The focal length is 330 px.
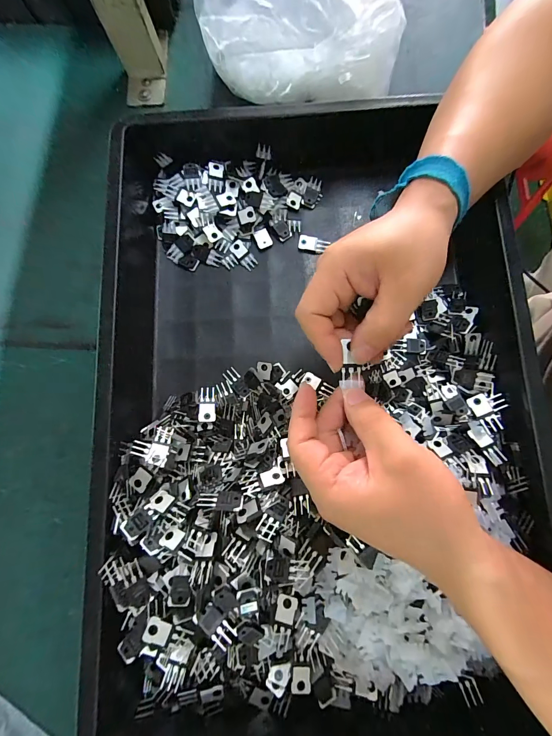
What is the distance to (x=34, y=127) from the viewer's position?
42.8 cm

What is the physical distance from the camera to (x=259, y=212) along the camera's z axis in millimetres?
357

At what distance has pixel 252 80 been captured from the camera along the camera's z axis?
37.6 cm

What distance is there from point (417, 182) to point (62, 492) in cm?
42.3

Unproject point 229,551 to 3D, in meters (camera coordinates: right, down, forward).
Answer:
(-0.033, 0.139, 0.257)

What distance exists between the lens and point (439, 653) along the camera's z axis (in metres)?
0.239

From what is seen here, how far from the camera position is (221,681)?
0.269 m

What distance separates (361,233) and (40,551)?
41.3cm

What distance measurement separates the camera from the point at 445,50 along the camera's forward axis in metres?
0.427

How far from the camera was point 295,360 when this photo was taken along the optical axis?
1.135 ft

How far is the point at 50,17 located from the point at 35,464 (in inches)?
22.36

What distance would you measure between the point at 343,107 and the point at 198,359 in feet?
0.949

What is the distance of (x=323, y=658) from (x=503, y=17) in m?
0.532

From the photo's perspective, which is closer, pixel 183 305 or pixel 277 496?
pixel 277 496

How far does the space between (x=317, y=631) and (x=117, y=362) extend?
306 millimetres

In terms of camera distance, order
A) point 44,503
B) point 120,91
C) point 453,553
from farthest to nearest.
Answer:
point 120,91, point 44,503, point 453,553

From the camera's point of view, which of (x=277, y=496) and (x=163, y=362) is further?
(x=163, y=362)

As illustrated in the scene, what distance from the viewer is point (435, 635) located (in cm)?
23.6

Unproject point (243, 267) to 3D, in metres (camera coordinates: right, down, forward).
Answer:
(-0.033, -0.113, 0.371)

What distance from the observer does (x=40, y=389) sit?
37.5 centimetres

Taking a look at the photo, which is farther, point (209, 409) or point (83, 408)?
point (83, 408)

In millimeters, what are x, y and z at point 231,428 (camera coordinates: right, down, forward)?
(-39, 56, 314)

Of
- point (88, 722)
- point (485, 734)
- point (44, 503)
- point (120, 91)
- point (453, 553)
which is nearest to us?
point (453, 553)
